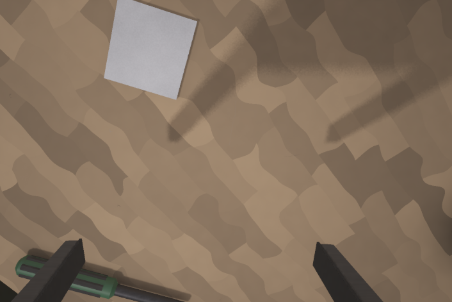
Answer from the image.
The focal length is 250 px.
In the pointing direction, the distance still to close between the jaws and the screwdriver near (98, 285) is 0.07 metres.
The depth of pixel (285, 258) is 0.20 metres.
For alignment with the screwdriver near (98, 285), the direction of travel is left.
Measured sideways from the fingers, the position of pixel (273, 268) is 0.06 metres to the right.
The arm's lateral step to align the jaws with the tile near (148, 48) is 0.03 metres to the left.
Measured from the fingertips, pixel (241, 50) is 0.12 metres away.
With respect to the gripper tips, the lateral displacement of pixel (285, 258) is 0.07 metres to the right.
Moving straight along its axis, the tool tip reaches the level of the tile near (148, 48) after 0.08 metres.
